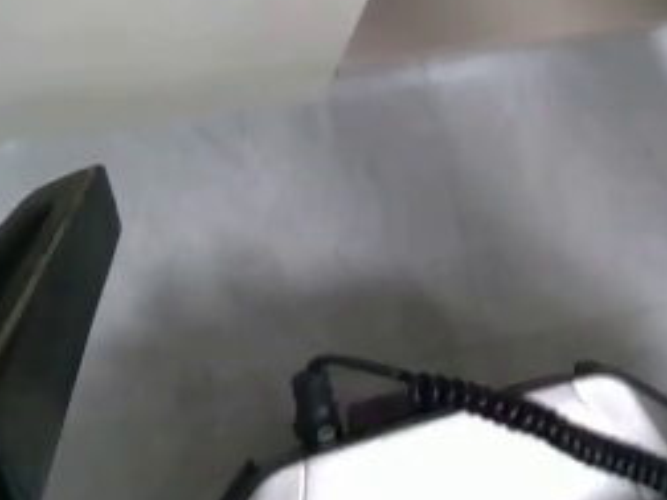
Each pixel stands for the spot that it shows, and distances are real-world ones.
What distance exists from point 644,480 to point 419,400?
0.483 ft

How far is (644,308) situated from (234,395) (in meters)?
0.388

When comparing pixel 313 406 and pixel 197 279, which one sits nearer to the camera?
pixel 313 406

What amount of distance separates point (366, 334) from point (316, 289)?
0.058m

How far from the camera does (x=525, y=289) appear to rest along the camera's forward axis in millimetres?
784

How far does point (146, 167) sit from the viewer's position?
2.407ft

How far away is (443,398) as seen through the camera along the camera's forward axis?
1.697 feet

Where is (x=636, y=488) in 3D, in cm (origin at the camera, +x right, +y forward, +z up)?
(18.5, 52.0, -14.6)

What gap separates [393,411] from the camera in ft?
1.730

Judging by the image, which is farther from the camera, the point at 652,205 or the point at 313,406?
the point at 652,205

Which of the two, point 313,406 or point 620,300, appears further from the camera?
point 620,300

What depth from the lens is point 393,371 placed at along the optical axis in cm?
54.0

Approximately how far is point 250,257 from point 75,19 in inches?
13.27

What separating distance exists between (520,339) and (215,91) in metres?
0.361

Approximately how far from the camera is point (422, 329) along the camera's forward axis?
2.497 feet

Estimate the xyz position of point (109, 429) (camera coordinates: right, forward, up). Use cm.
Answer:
(-17.8, 70.5, -14.4)

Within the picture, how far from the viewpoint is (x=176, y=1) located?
1.435 feet

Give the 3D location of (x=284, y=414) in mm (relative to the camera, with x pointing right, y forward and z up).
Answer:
(-40, 729, -137)

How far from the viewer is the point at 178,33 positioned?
480 millimetres

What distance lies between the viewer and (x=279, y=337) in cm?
73.8

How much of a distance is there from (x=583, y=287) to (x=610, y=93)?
0.196 metres
